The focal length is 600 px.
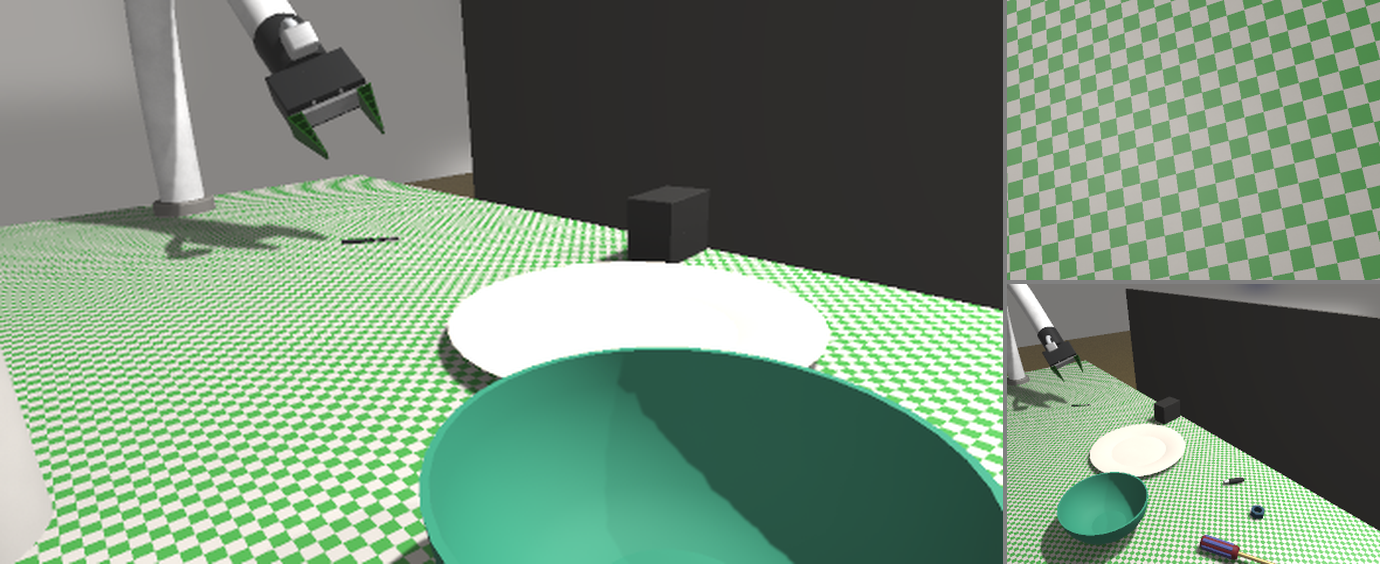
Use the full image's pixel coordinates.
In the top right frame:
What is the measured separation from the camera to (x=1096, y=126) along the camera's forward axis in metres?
0.26

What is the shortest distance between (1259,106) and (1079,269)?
99 mm

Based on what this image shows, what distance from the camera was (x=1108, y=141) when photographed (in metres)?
0.26

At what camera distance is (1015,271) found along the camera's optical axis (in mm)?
255

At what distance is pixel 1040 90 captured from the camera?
0.924 ft

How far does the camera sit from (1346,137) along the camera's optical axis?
0.22 metres

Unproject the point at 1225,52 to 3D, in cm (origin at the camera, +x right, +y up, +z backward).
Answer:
(1.4, 3.6, -25.1)

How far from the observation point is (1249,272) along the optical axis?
0.22m

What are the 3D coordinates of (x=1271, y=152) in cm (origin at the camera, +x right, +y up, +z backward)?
(3.0, -0.5, -22.9)

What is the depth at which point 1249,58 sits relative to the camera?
0.25m

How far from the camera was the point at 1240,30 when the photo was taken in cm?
25.2

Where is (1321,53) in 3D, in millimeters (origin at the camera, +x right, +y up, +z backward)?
(51, 34, -234)

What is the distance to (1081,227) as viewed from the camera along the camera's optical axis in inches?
9.84
